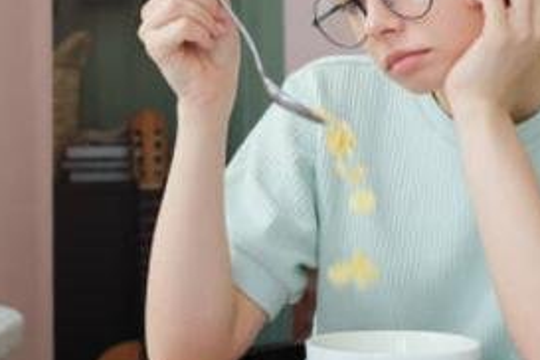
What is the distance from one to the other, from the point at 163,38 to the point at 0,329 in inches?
30.9

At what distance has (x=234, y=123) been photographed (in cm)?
352

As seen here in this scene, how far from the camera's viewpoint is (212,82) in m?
1.45

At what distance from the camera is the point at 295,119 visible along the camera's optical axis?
5.38 feet

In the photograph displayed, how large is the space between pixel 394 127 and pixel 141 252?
2479 millimetres

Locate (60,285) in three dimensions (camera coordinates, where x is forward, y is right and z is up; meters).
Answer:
(4.05, -0.57, -0.29)

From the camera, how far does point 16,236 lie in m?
2.94

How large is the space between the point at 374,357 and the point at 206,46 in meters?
0.41

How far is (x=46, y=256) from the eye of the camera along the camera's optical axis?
316 centimetres

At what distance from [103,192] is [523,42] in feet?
8.90

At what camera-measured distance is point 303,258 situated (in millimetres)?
1596

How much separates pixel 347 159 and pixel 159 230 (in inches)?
10.3

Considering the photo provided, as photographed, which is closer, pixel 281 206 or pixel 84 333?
pixel 281 206

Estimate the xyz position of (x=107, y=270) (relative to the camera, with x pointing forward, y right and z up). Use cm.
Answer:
(408, -44, -25)

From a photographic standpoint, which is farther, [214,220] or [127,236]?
[127,236]

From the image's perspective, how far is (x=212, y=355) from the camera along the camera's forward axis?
141 centimetres

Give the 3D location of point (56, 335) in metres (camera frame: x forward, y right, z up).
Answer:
(4.08, -0.58, -0.42)

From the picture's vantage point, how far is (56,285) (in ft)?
13.3

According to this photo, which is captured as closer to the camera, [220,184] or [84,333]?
[220,184]

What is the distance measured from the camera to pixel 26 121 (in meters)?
3.06

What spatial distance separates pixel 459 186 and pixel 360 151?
4.6 inches

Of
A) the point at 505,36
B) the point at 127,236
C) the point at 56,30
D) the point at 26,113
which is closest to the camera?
the point at 505,36

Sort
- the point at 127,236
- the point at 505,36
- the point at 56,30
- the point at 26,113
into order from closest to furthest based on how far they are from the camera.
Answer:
1. the point at 505,36
2. the point at 26,113
3. the point at 127,236
4. the point at 56,30
